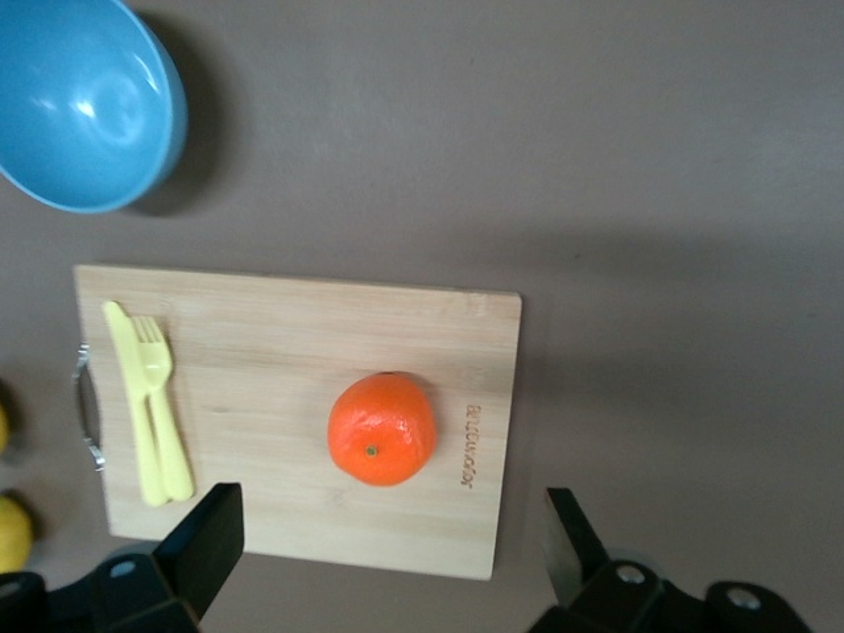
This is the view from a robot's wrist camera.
**Judging by the image, how wide do you think the orange at (383, 427) is? (in cm)**
7.2 centimeters

**Checking: how far is the orange at (383, 427) from my camera right now? (in cm)**
33.2 centimeters

